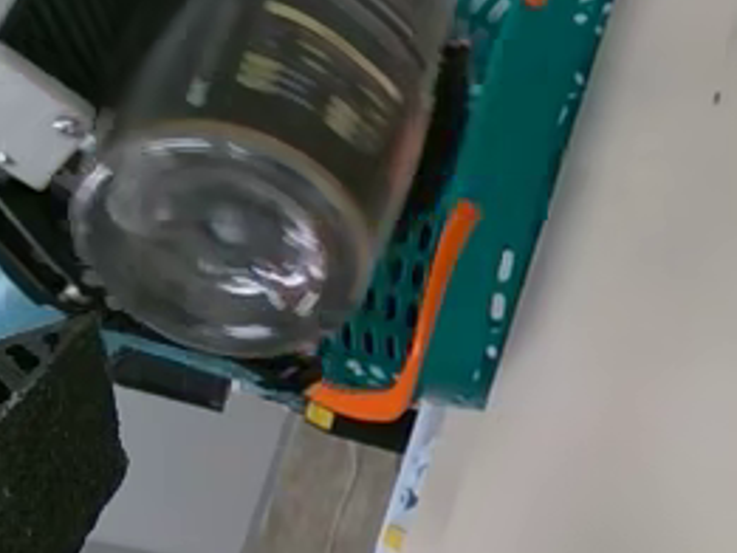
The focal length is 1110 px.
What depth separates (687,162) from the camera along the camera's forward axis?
22.07 inches

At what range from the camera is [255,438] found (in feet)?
9.930

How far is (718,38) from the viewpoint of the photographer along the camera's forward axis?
0.571 m

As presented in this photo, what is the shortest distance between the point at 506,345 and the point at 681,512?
204 millimetres

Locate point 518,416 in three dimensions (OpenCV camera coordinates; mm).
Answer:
(86, 81, 633)

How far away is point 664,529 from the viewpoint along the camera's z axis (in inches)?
19.27

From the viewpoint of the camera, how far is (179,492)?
2.960 metres

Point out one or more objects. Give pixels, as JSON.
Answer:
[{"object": "bottle", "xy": [272, 102]}]

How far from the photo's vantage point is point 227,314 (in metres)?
0.253

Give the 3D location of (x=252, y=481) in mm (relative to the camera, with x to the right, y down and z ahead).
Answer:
(-304, 551, 3032)

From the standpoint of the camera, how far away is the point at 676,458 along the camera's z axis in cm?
49.9

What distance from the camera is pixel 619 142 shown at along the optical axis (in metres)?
0.624
